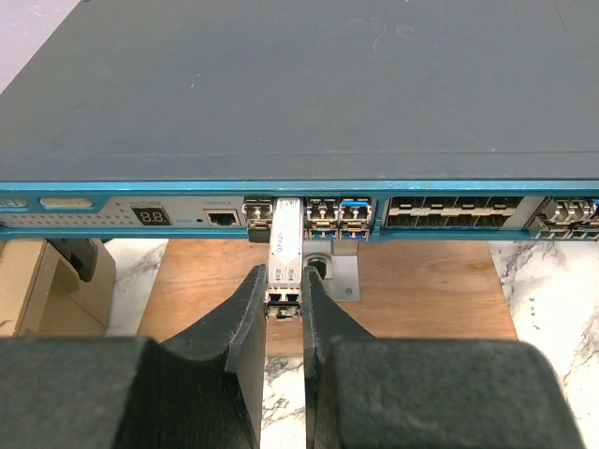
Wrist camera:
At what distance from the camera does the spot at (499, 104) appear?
Roughly 18.1 cm
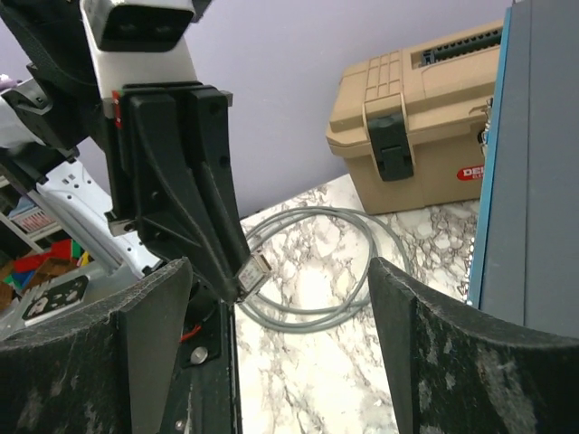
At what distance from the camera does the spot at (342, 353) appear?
Roughly 48.0 cm
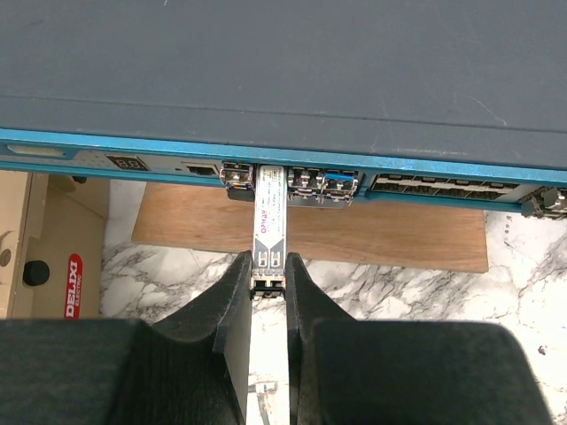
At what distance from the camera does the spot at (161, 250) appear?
Roughly 45.4 cm
